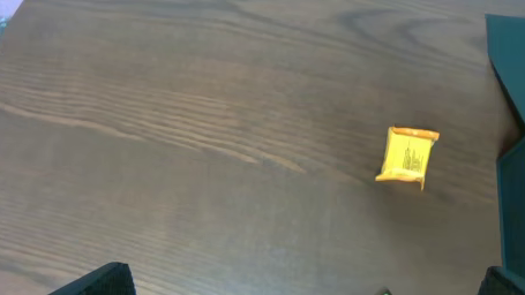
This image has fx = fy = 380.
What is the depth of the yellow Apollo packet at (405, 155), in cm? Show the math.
Physical size ≈ 5.0 cm
Edge pixels: (386, 150), (427, 162)
Apparent size = √((427 − 386)² + (162 − 150)²) = 43 px
Depth = focal length × physical size ÷ apparent size = 380 × 5.0 ÷ 43 = 44.2 cm
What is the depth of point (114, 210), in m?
0.46
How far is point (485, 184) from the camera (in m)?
0.46
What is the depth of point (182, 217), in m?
0.45
